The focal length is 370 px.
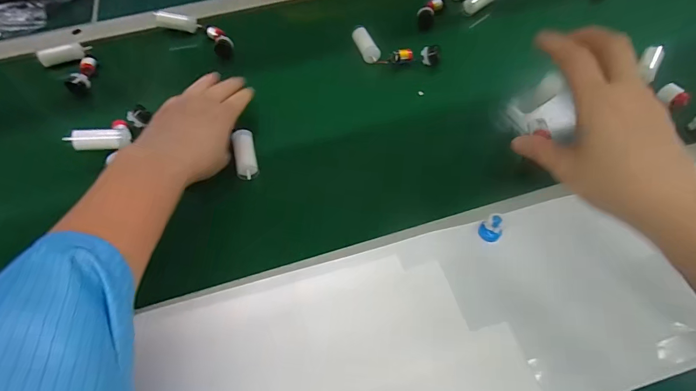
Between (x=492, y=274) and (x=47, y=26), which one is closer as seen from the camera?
(x=492, y=274)

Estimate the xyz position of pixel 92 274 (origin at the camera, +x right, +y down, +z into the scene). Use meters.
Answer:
(-0.141, 0.044, 0.204)

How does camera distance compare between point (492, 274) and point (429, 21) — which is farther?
point (429, 21)

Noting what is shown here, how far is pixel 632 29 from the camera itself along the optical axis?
0.641 m

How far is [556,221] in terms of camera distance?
308 mm

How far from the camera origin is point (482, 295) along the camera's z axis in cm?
29.4

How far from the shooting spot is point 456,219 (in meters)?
0.333

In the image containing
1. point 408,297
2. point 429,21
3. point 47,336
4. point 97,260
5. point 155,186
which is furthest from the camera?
point 429,21

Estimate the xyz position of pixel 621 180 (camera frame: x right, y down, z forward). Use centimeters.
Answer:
(16.2, -0.9, 21.8)

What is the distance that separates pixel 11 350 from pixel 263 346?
0.144m

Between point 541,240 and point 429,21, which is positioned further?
point 429,21

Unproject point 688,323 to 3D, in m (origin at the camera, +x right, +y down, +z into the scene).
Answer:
(0.242, 0.091, 0.263)

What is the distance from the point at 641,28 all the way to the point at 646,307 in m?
0.589

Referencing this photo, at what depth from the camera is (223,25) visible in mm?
523

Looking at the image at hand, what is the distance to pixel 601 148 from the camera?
0.736 feet

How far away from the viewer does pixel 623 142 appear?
0.216 metres

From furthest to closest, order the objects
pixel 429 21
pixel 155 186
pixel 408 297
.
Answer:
pixel 429 21
pixel 408 297
pixel 155 186

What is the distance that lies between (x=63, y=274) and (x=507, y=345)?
0.946ft

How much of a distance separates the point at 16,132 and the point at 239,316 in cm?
55.6

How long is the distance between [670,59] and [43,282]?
854mm

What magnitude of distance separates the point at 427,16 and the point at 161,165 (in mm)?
388

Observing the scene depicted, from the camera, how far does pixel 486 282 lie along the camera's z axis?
30.0 centimetres

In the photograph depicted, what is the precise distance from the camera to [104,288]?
204 mm
